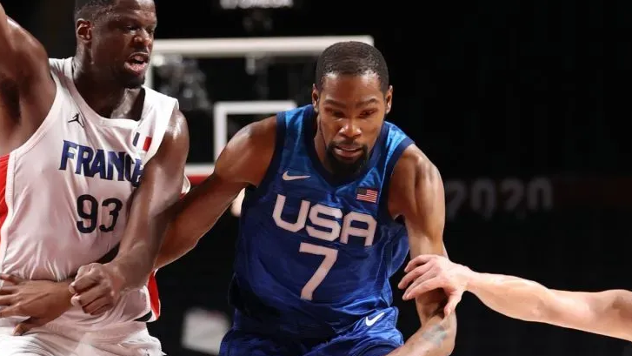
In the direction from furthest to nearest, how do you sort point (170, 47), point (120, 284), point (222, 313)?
point (222, 313)
point (170, 47)
point (120, 284)

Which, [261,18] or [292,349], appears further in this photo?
[261,18]

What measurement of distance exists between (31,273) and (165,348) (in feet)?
37.9

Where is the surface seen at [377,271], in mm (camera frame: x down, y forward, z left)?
(360, 3988, -239)

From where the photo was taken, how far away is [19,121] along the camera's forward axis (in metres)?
3.65

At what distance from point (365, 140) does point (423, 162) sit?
311mm

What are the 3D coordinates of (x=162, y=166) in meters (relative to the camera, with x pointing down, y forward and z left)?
(-0.04, 3.89, 0.57)

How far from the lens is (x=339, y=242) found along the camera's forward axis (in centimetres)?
385

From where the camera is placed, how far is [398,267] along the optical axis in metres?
4.20

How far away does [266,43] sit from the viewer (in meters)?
8.73

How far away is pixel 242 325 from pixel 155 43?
4.82 metres

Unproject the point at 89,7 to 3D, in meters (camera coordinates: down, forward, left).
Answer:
(-0.62, 3.82, 0.83)

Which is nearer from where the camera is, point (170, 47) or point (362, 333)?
point (362, 333)

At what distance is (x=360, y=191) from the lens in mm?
3821

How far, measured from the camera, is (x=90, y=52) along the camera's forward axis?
3.82 m

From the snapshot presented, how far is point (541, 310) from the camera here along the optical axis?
431 centimetres

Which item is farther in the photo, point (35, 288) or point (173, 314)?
point (173, 314)

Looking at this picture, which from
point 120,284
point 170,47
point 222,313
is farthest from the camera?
point 222,313

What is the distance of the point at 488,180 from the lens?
55.7 ft

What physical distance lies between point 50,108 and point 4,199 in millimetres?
365

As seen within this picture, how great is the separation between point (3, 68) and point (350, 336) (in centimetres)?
156

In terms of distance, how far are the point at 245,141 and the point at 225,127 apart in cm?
498

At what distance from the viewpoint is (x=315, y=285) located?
3.86 m
